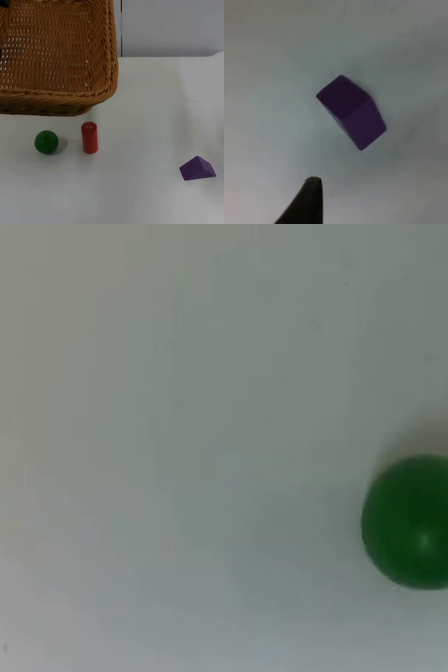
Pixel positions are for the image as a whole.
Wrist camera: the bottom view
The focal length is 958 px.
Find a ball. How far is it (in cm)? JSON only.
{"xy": [428, 521], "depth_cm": 29.8}
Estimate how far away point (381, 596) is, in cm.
33.4
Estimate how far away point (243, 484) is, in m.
0.321
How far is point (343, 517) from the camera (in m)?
0.331
